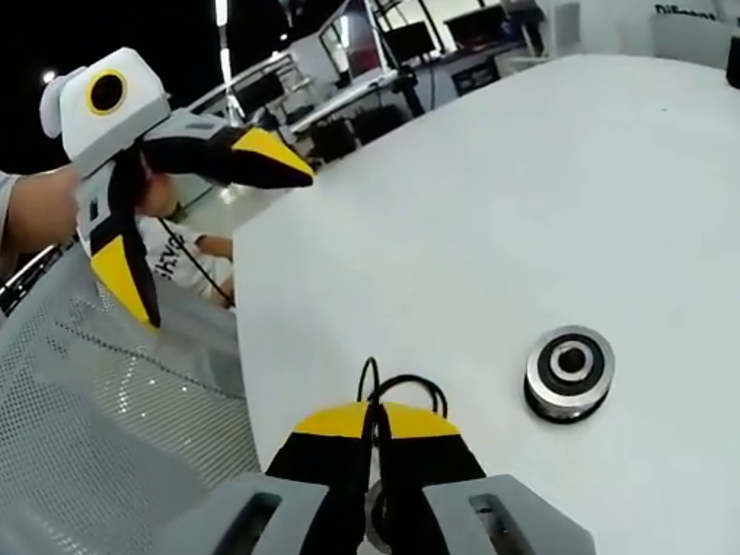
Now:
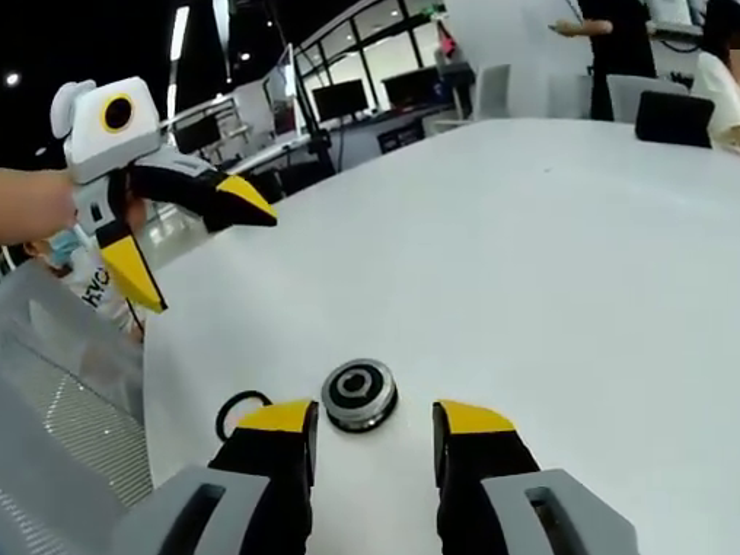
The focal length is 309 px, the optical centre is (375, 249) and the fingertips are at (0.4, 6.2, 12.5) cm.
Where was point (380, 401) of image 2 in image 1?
[600, 388]
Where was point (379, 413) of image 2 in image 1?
[591, 403]
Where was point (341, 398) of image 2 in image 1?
[553, 379]
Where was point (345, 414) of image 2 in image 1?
[555, 400]
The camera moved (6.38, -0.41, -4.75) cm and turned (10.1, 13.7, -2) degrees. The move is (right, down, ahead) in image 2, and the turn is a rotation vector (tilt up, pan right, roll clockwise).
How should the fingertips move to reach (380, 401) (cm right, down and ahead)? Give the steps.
Match in image 1: (600, 388)
Lens distortion: too large to triangulate
Estimated depth ≈ 14.9 cm
Right of the camera ≈ 0.3 cm
Down from the camera ≈ 8.0 cm
Offset = (right, down, depth) - fingertips = (0.3, 8.0, 14.9) - (0.4, 6.2, 12.5) = (-0.1, 1.8, 2.4) cm
Between the fingers? no
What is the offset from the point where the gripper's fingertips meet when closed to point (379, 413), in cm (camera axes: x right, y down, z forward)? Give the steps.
Match in image 1: (591, 403)
Lens distortion: too large to triangulate
Estimated depth ≈ 14.8 cm
Right of the camera ≈ 0.2 cm
Down from the camera ≈ 8.8 cm
Offset = (right, down, depth) - fingertips = (0.2, 8.8, 14.8) - (0.4, 6.2, 12.5) = (-0.2, 2.6, 2.3) cm
Between the fingers? no
